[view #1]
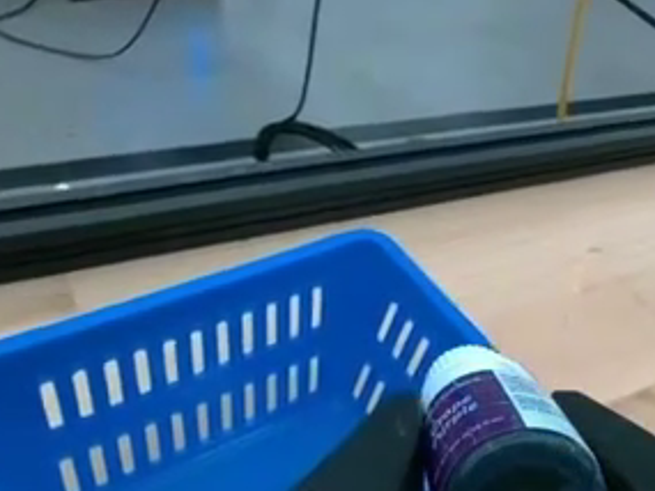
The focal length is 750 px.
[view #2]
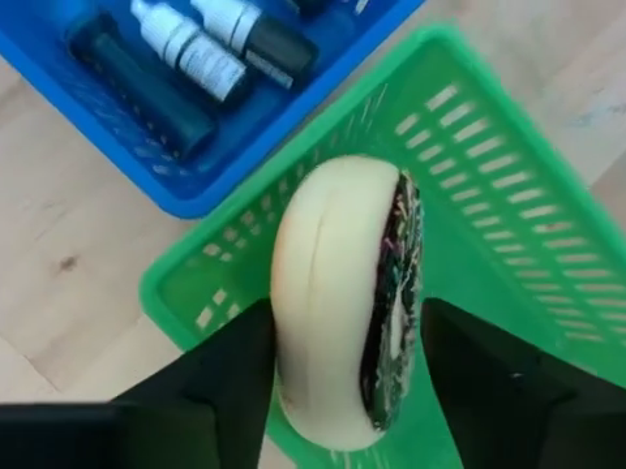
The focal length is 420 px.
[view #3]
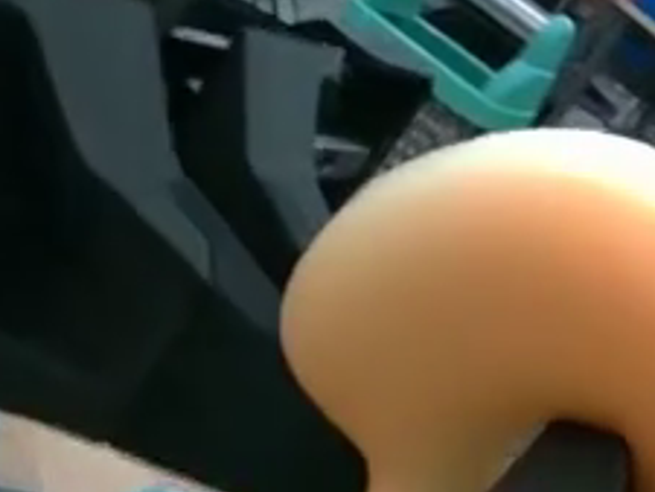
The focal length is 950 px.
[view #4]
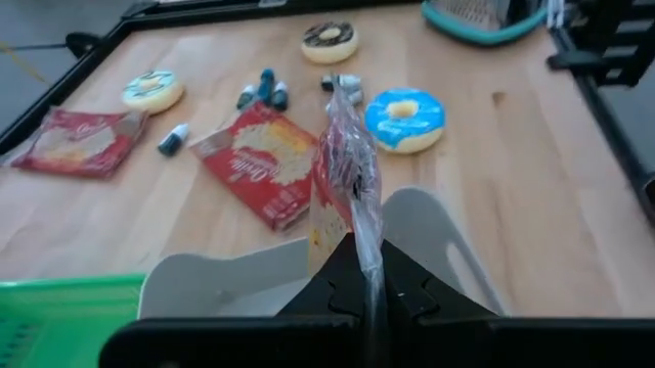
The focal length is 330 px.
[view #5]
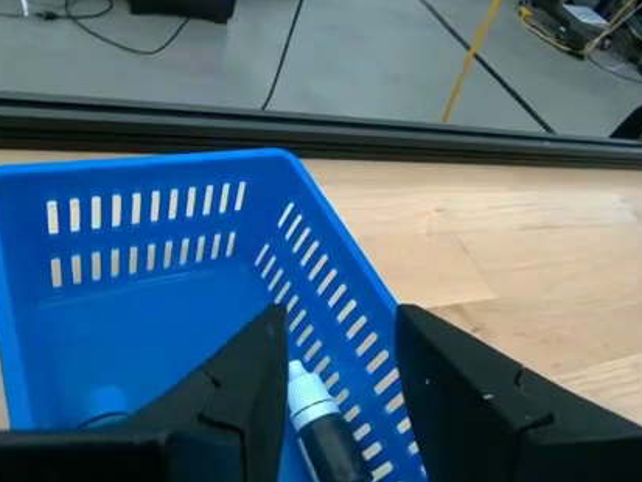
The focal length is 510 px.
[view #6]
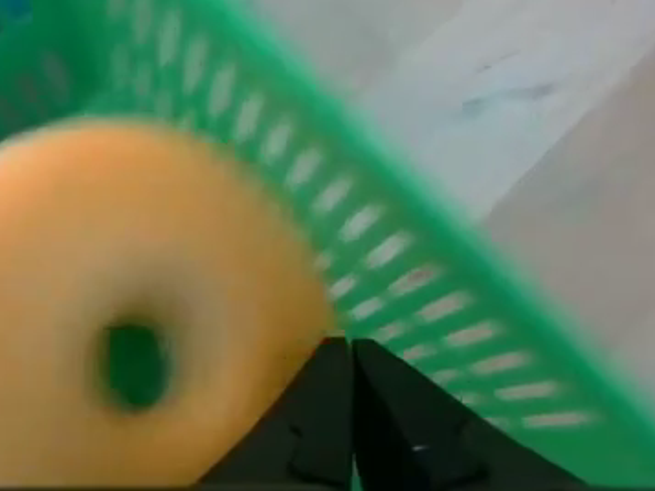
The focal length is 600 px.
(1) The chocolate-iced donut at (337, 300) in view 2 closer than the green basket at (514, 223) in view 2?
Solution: yes
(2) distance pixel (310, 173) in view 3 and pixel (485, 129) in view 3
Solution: roughly 0.4 m
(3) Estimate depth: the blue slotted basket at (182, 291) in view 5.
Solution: roughly 0.2 m
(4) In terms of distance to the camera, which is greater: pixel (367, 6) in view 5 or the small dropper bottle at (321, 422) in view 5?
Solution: pixel (367, 6) in view 5
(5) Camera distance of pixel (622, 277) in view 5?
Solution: roughly 0.3 m
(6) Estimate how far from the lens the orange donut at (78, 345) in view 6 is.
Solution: roughly 0.1 m
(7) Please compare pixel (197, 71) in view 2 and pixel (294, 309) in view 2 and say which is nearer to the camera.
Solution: pixel (294, 309) in view 2
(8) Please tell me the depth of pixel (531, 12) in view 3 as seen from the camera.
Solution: roughly 0.5 m
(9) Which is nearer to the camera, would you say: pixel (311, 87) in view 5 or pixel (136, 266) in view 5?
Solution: pixel (136, 266) in view 5
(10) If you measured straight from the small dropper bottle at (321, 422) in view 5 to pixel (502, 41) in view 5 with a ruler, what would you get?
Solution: roughly 3.6 m
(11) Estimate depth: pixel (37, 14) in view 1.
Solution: roughly 2.1 m
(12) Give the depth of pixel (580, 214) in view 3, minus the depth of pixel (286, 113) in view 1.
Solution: -1.8 m
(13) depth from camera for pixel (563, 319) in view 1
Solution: roughly 0.3 m
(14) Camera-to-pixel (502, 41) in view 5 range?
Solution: roughly 3.3 m
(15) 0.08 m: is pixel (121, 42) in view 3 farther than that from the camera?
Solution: yes
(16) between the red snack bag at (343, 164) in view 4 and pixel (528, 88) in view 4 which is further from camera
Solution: pixel (528, 88) in view 4
